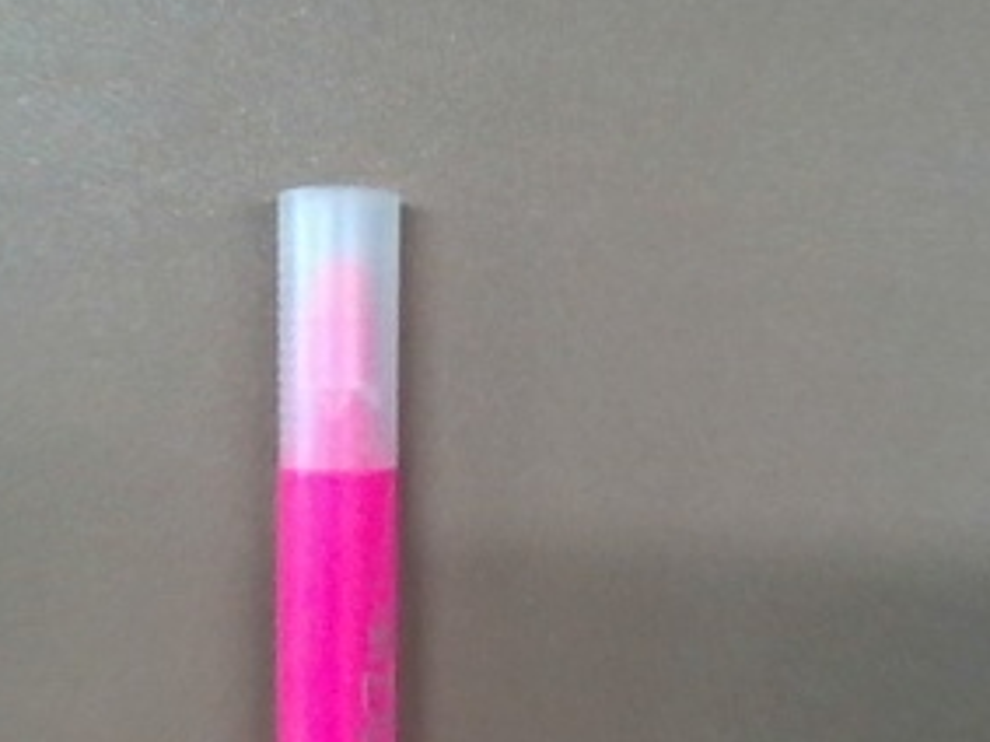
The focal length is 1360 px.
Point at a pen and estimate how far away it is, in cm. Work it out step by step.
Location: (341, 719)
Edge pixels: (274, 693), (400, 693)
Size in the image = 400 − 274 = 126 px
Actual size ≈ 1.6 cm
Distance = focal length × actual size ÷ size in the image = 1360 × 1.6 ÷ 126 = 17.3 cm
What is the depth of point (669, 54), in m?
0.175
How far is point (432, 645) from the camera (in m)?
0.182
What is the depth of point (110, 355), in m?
0.180
